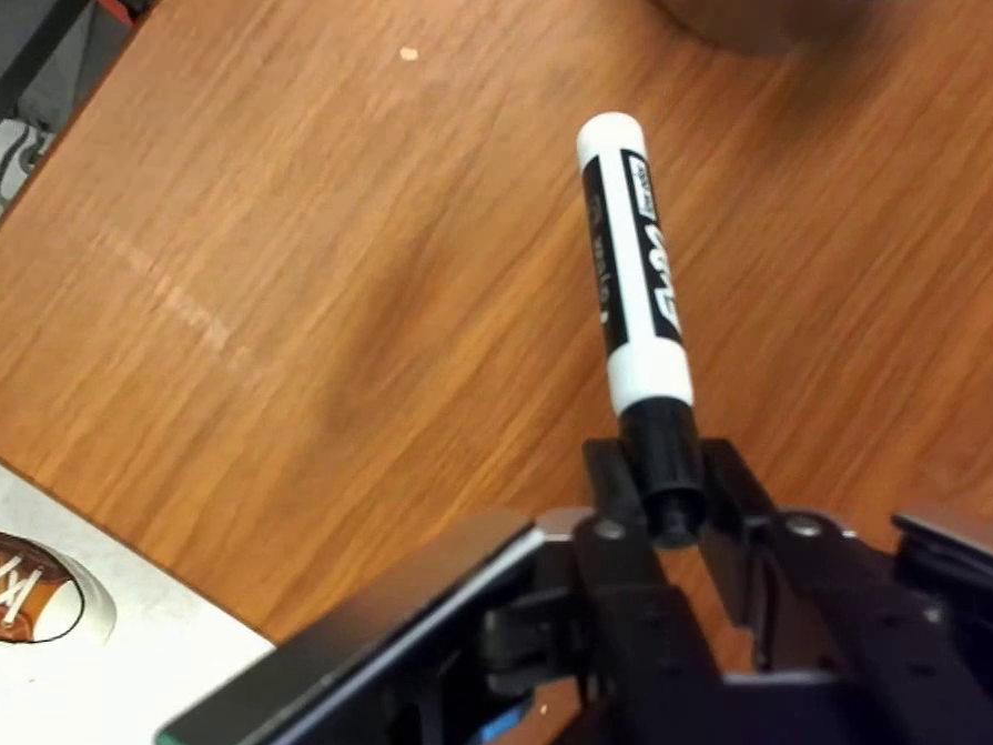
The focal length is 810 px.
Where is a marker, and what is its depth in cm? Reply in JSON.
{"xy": [648, 373], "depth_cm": 16.1}
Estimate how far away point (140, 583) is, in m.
0.990
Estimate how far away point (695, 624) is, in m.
0.097
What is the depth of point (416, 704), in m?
0.097
